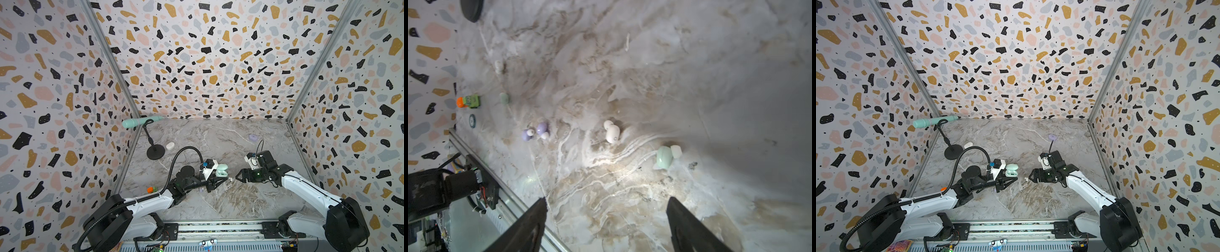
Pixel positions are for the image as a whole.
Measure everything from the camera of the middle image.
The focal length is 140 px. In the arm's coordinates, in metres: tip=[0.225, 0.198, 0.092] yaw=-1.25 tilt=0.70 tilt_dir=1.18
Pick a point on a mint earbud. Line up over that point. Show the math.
Mint earbud: at (664, 158)
Going straight down, the gripper lands at: (644, 168)
Gap right in the image ≈ 0.025 m
Gap up in the image ≈ 0.017 m
Image right, in the arm's axes = (cos(yaw), sin(yaw)) = (cos(-1.25), sin(-1.25)) = (0.315, -0.949)
Image up, in the arm's axes = (-sin(yaw), cos(yaw)) = (0.949, 0.315)
Move = gap right · image right + gap up · image up = 0.025 · (0.315, -0.949) + 0.017 · (0.949, 0.315) = (0.024, -0.018) m
New position = tip + move = (0.225, 0.198) + (0.024, -0.018) = (0.249, 0.180) m
Distance to move = √(0.024² + (-0.018)²) = 0.030 m
Lined up to begin with (within 0.02 m)? 0.030 ≥ 0.02, so no
